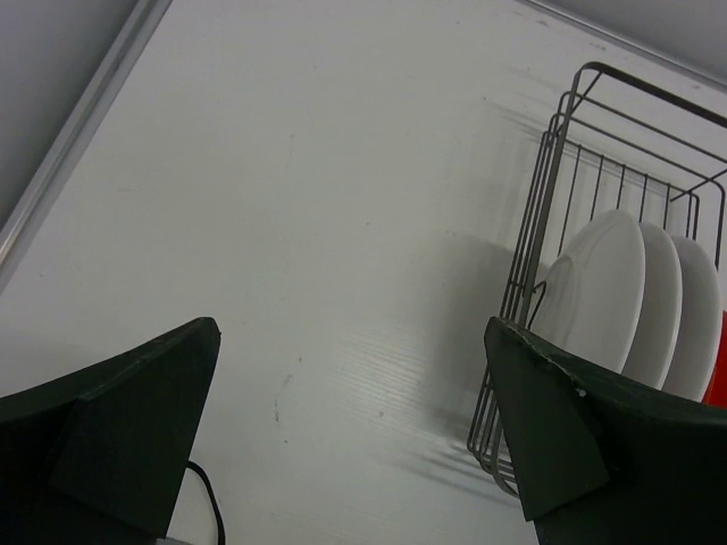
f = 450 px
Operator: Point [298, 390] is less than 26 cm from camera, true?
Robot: No.
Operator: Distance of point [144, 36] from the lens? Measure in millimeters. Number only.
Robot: 456
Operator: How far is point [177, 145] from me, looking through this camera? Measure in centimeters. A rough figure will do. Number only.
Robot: 43
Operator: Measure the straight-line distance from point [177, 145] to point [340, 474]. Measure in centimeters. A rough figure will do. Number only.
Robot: 35
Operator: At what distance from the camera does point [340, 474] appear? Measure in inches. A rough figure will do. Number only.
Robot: 15
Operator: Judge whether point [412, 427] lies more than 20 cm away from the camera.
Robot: Yes.
